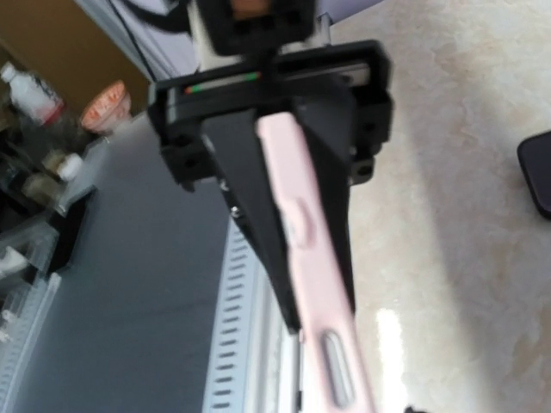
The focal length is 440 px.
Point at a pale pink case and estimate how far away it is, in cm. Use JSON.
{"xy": [331, 346], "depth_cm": 9.5}
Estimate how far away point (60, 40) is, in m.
1.33
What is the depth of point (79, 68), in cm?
140.5
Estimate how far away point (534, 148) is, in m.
0.30
